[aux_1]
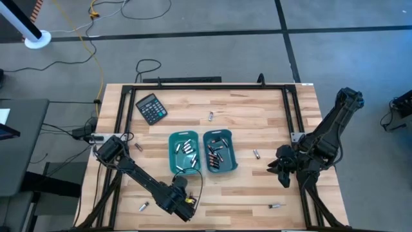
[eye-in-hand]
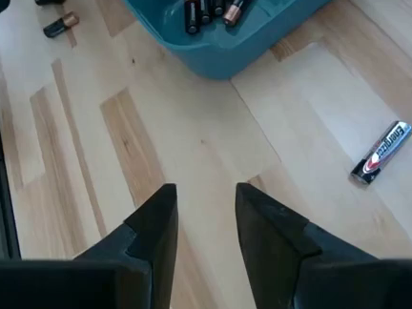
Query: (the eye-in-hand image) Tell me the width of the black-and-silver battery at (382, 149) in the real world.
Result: The black-and-silver battery at (382, 149) has a width of 0.015 meters.
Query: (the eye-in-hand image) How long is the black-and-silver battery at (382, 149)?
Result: End to end, the black-and-silver battery at (382, 149) spans about 0.052 meters.
